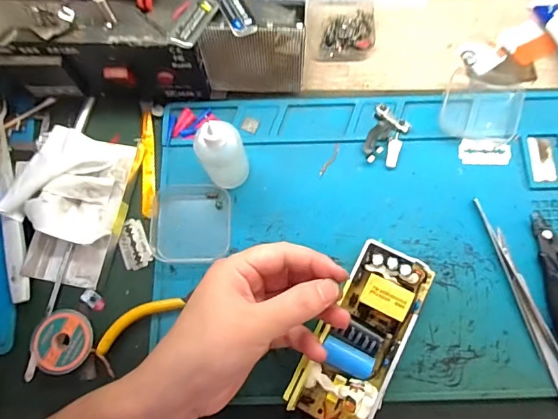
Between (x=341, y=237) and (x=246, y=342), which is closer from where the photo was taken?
(x=246, y=342)

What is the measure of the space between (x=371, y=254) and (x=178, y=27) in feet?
0.693

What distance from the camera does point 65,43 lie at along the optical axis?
31.8cm

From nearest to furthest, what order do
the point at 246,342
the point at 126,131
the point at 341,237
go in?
the point at 246,342 → the point at 341,237 → the point at 126,131

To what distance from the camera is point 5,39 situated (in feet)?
1.053

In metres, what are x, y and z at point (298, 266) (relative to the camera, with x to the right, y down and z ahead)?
(0.013, 0.038, 0.291)

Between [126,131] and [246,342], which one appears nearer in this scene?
[246,342]

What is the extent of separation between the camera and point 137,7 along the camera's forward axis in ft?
1.051

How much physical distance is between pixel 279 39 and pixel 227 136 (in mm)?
90

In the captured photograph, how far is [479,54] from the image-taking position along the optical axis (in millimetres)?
400

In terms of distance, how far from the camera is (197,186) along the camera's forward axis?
375mm

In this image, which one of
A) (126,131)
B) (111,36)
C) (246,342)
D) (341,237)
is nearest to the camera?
(246,342)

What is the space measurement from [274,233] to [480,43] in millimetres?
262

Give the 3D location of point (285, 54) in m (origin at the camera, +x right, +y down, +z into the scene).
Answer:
(0.005, -0.122, 0.348)

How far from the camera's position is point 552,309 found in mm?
328

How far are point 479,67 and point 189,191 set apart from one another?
0.933ft

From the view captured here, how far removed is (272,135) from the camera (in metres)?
0.380

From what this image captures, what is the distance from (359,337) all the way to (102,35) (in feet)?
0.918

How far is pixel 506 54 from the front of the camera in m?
0.399

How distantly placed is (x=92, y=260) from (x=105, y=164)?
82mm

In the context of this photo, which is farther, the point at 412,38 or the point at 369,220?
the point at 412,38

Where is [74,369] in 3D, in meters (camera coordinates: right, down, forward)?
(-0.152, 0.118, 0.331)

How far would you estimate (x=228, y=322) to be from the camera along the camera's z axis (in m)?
0.252
